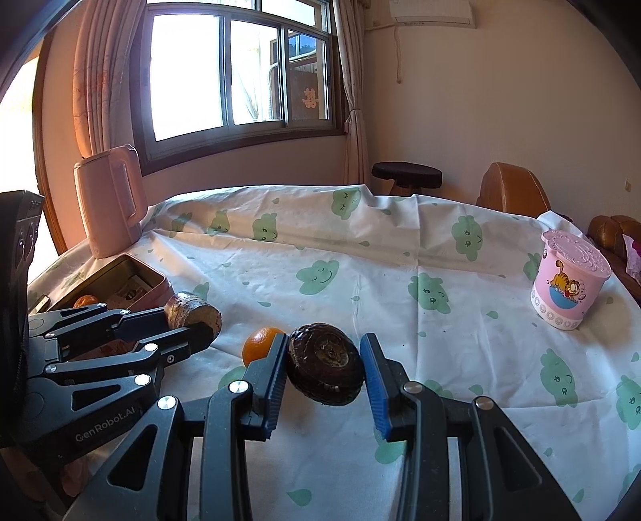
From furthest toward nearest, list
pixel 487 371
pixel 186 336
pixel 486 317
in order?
pixel 486 317, pixel 487 371, pixel 186 336

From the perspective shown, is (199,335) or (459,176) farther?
(459,176)

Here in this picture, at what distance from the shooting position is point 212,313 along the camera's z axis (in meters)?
0.148

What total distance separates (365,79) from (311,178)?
1.297 meters

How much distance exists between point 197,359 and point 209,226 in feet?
0.904

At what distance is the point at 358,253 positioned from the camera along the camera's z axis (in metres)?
0.307

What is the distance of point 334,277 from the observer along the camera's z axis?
0.889 feet

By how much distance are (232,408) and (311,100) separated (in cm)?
228.7

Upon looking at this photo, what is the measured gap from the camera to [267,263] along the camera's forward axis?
30.5 cm

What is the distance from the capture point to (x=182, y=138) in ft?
3.351

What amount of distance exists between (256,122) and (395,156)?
140.1 cm

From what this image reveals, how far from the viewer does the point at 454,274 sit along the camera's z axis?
0.266m

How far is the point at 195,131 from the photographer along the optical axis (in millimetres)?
1064

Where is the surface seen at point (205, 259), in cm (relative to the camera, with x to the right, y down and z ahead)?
(-16.5, -2.4, 31.6)

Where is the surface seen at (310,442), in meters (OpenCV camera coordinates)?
(-0.008, 0.103, 0.127)

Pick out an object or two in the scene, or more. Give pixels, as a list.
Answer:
- dark round water chestnut [325,364]

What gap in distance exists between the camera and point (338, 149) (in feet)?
6.708

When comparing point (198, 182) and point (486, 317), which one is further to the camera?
point (198, 182)
